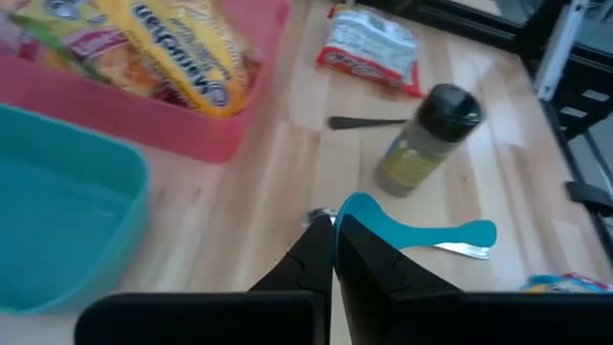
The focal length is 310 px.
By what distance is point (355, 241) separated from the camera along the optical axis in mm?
83

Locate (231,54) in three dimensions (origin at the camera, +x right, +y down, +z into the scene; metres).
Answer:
(-0.070, -0.110, 0.280)

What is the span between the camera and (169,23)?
0.246 metres

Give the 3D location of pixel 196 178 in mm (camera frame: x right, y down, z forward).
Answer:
(-94, 3, 262)

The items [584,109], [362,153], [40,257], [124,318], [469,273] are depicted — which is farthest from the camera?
[584,109]

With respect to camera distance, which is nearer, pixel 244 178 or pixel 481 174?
pixel 244 178

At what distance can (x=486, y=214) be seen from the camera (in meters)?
0.314

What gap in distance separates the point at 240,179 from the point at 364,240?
0.202 meters

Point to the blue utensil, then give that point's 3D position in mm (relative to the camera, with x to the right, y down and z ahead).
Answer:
[356, 207], at (19, 12, 120)

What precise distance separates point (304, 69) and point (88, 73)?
0.716 ft

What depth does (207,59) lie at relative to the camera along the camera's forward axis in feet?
0.855

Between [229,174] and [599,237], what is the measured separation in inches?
15.52

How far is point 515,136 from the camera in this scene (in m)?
0.398

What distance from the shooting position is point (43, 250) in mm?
205

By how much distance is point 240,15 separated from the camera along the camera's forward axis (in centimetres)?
32.7

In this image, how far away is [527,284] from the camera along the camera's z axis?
0.272 meters

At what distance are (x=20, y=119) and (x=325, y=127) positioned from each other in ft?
0.791

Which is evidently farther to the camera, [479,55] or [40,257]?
[479,55]
